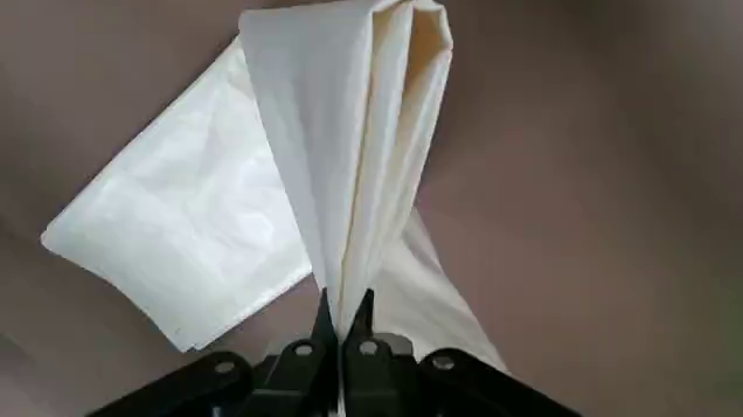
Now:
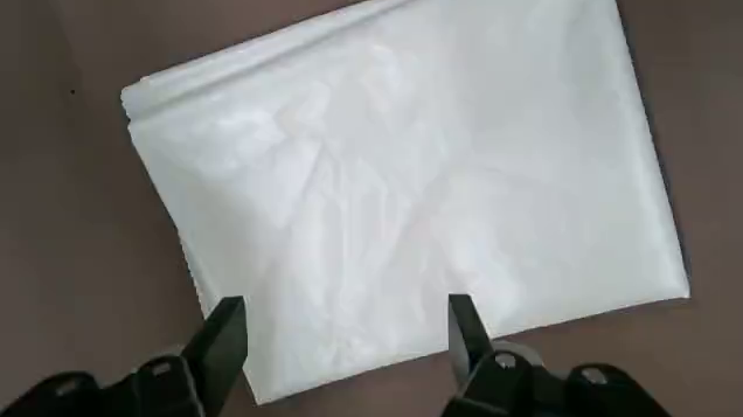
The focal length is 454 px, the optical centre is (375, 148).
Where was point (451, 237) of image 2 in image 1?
[274, 239]
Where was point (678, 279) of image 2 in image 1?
[410, 214]
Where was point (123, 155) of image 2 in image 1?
[64, 263]
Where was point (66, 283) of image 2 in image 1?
[74, 345]
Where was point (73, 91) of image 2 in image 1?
[10, 238]
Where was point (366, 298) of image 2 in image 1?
[246, 289]
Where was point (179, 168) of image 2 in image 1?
[100, 260]
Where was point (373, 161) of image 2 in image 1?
[207, 215]
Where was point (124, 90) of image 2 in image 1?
[40, 230]
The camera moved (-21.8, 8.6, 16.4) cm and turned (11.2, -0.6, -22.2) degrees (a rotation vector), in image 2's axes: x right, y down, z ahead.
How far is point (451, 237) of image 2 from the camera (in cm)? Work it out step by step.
Same point in image 1: (274, 239)
Lens distortion: small
With the camera's turn undone = (274, 239) rotated by (-11.2, 0.6, 22.2) degrees = (228, 286)
Parallax in x = 228 − 451 = -223 px
Pixels from centre = 228 − 375 = -147 px
Depth = (focal length × move right − pixels from centre × move ahead) / parallax = (454 × (-21.8) − (-147) × 16.4) / (-223) = (-9897.2 − (-2410.8)) / (-223) = -7486.4 / (-223) = 33.6 cm
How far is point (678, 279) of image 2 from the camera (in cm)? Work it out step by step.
Same point in image 1: (410, 214)
Lens distortion: small
With the camera's turn undone = (410, 214) rotated by (-11.2, 0.6, 22.2) degrees = (370, 316)
Parallax in x = 370 − 678 = -308 px
Pixels from centre = 370 − 375 = -5 px
Depth = (focal length × move right − pixels from centre × move ahead) / parallax = (454 × (-21.8) − (-5) × 16.4) / (-308) = (-9897.2 − (-82)) / (-308) = -9815.2 / (-308) = 31.9 cm
